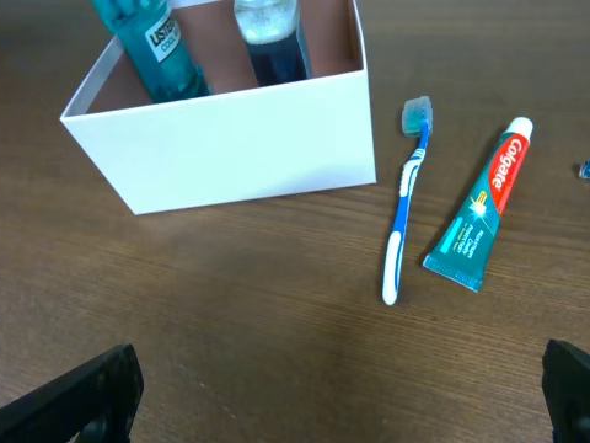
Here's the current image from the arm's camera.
Discarding the one that sits higher in the picture, which of the teal bottle at (140,20) or the toothbrush at (418,111) is kept?
1) the toothbrush
2) the teal bottle
1
If the toothbrush at (418,111) drifted to the right in the image, would it gain clearance from the teal bottle at (140,20)?
1) yes
2) no
1
Say the teal bottle at (140,20) is blown leftward. Does it drift toward the edge or the middle of the image?
1) the edge
2) the middle
1
Which way, left or right, should a helper shove the toothbrush at (418,111), as seen by the camera, so the gap between it and the gripper grows?
1) right
2) left
1
